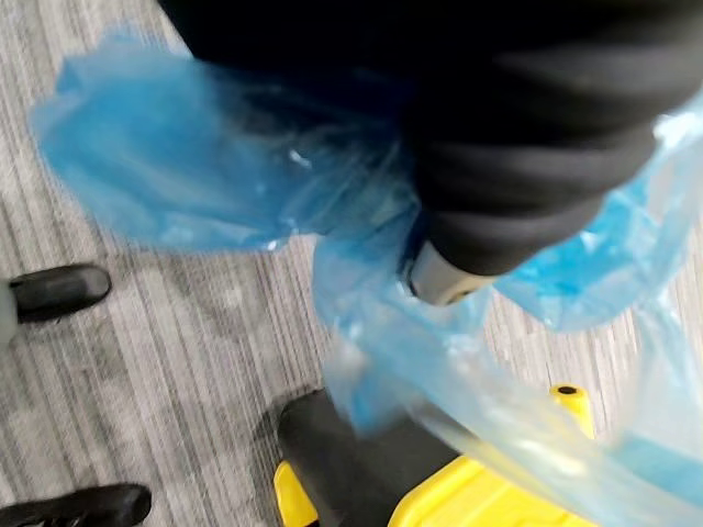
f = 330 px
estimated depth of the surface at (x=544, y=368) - 103.2cm
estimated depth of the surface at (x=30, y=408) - 45.4cm
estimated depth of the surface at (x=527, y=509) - 26.9cm
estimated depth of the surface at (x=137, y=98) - 8.1cm
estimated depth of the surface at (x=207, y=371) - 55.2cm
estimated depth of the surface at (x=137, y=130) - 8.7cm
